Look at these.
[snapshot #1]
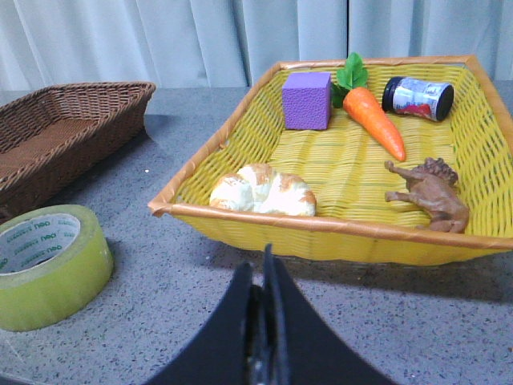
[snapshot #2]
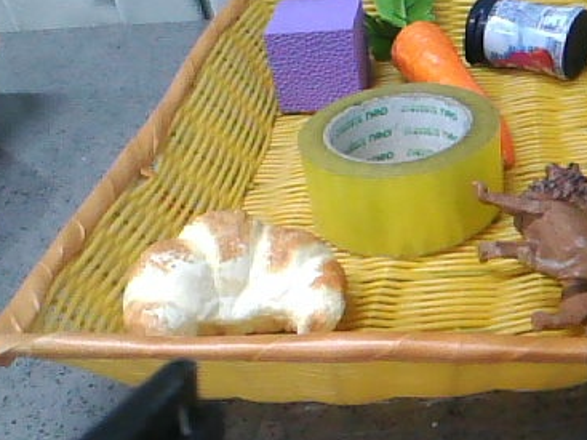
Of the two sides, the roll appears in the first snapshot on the left.
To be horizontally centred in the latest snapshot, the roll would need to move left.
